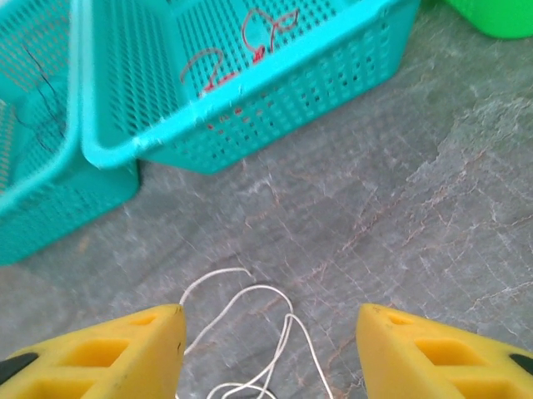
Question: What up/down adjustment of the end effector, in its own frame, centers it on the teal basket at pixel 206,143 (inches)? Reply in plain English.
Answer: Seen from the wrist camera, the teal basket at pixel 206,143 sits off the gripper axis vertically, at 0.1in up.

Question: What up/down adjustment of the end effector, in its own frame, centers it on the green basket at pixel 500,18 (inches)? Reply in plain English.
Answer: Seen from the wrist camera, the green basket at pixel 500,18 sits off the gripper axis vertically, at 3.4in up.

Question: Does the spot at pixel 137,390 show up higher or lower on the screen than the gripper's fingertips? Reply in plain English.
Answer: In the shot, the spot at pixel 137,390 appears lower than the gripper's fingertips.

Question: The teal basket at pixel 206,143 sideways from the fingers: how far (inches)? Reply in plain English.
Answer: Lining my fingers up with the teal basket at pixel 206,143 takes a sideways move of 1.9in to the left.

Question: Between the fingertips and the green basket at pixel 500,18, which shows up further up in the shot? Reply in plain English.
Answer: In the shot, the green basket at pixel 500,18 appears further up.

